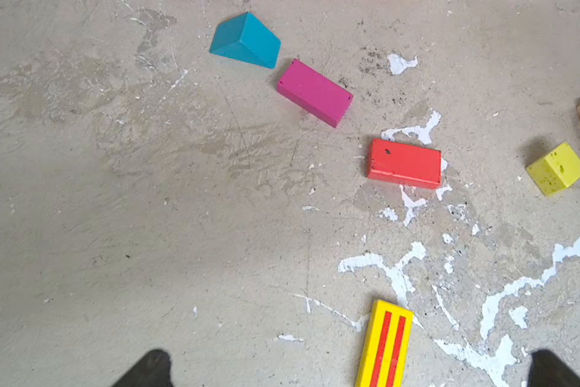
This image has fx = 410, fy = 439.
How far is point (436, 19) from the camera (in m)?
0.414
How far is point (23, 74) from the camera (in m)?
0.323
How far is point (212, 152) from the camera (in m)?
0.327
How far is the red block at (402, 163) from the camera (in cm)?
34.2
